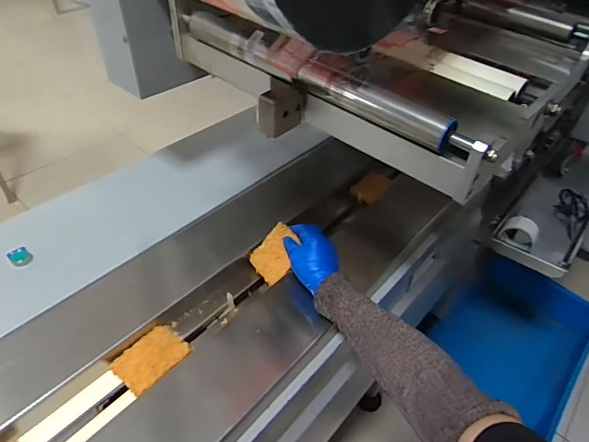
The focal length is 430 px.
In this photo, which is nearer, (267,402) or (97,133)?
(267,402)

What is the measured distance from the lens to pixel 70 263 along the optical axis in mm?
851

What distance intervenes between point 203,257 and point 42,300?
0.322 meters

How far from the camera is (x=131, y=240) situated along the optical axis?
949mm

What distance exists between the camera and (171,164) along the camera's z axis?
991mm

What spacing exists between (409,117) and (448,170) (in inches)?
2.86

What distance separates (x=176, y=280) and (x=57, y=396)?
0.403 metres

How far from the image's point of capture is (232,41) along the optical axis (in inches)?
22.66

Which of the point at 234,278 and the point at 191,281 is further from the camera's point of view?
the point at 191,281

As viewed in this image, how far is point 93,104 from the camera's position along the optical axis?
103.61 inches

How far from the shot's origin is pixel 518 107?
1.822ft

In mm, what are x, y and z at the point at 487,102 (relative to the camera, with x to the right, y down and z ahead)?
(264, -162, 572)

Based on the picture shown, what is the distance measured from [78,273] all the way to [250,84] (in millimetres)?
500

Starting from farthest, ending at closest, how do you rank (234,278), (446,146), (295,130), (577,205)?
(577,205) > (295,130) > (234,278) > (446,146)

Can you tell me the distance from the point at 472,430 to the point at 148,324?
1.528ft

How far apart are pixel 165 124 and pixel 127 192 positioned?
1389 millimetres

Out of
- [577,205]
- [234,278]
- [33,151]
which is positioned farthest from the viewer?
[33,151]

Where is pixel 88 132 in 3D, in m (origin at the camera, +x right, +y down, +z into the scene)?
(-1.122, -0.484, 2.403)

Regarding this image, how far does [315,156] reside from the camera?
1.019 m

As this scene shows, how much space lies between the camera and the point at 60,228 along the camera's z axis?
839 millimetres

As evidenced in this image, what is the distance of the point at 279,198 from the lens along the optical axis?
1.100m

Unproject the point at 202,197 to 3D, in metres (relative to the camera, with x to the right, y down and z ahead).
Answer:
(-0.220, -0.055, 1.035)

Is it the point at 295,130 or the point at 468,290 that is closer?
the point at 295,130
